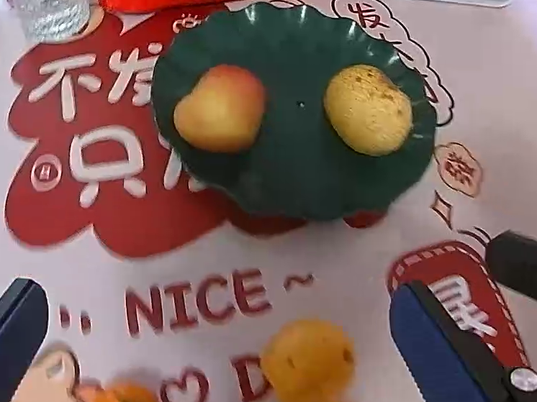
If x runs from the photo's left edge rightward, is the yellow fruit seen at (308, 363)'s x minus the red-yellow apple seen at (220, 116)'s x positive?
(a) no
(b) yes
(b) yes
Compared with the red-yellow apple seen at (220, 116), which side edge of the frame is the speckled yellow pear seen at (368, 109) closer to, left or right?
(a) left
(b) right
(b) right
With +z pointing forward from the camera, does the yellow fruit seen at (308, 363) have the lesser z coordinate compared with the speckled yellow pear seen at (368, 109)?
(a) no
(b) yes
(b) yes
